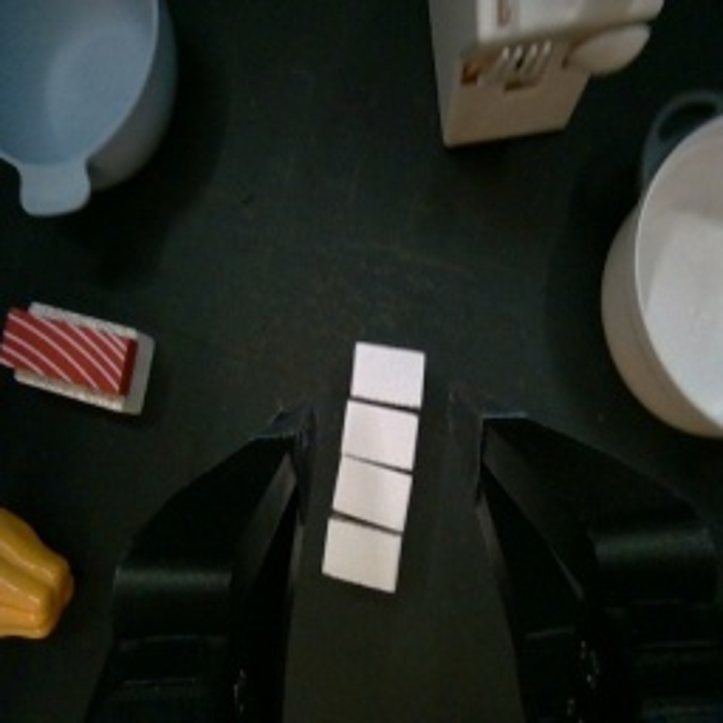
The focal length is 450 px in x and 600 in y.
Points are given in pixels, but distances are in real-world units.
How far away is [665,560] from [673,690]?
1.4 cm

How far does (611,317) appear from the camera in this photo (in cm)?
23.8

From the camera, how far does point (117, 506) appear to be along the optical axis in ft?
0.915

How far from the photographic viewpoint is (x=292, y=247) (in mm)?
283

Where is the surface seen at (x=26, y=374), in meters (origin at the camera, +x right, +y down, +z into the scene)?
(-0.202, 0.005, 0.266)

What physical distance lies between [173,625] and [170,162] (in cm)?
28.4

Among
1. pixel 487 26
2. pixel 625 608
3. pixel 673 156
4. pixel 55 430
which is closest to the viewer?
pixel 625 608

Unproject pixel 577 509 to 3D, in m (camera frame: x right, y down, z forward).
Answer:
(0.038, 0.019, 0.077)

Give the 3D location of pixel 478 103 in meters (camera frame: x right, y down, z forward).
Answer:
(0.060, -0.099, 0.225)

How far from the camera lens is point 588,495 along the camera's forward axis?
0.080m

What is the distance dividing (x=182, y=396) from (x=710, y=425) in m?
0.285

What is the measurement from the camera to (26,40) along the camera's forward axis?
0.288 meters

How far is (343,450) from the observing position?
0.761 feet

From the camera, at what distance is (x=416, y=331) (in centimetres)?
26.8

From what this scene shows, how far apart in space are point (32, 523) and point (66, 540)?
26mm

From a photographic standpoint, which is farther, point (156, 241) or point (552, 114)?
point (156, 241)

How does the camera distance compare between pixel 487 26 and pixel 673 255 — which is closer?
pixel 487 26

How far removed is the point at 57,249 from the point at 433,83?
268mm

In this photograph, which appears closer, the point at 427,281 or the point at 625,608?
the point at 625,608

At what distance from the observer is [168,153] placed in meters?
0.301

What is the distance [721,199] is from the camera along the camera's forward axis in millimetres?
242

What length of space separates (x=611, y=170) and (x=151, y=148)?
0.923 ft

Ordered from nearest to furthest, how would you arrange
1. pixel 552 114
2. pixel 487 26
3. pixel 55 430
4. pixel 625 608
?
pixel 625 608 < pixel 487 26 < pixel 552 114 < pixel 55 430
